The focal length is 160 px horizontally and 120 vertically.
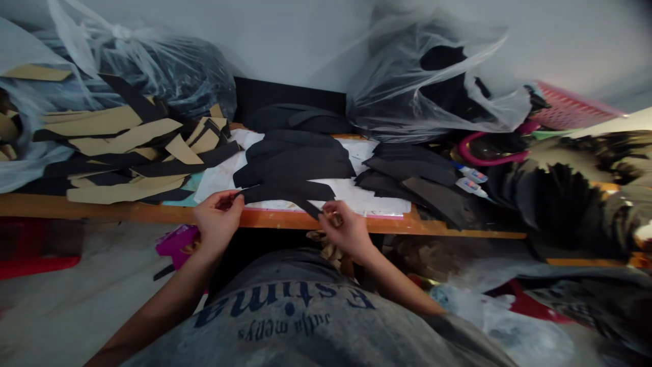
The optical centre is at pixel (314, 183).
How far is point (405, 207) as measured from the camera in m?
0.41

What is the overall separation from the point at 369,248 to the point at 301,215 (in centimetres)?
16.1

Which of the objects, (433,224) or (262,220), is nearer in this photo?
(262,220)

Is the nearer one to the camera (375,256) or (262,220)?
(375,256)

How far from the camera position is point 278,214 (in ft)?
1.17

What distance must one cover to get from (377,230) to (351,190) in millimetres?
134

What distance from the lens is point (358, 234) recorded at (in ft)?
0.85

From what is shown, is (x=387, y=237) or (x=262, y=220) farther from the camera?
(x=387, y=237)

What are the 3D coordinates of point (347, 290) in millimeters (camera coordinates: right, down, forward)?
(43, 184, 207)

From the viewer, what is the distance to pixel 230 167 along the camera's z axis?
1.270ft

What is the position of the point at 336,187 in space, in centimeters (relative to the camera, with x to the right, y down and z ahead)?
(5.6, 1.5, 40.5)

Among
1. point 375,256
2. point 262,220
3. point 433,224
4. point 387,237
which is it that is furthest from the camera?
point 387,237

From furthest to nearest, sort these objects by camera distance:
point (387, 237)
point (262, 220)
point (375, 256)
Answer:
point (387, 237) → point (262, 220) → point (375, 256)

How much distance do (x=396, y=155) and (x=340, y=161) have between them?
0.15 m

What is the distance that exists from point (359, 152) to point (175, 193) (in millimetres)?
464

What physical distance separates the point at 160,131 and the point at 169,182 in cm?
16.1

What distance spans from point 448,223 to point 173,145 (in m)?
0.69

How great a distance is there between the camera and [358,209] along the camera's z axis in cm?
38.7

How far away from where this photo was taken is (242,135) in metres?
0.42

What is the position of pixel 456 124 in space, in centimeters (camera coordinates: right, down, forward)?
(27.9, -15.1, 31.4)

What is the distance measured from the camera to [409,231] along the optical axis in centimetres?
38.3

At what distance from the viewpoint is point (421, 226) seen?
394mm

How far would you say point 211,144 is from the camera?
373 millimetres
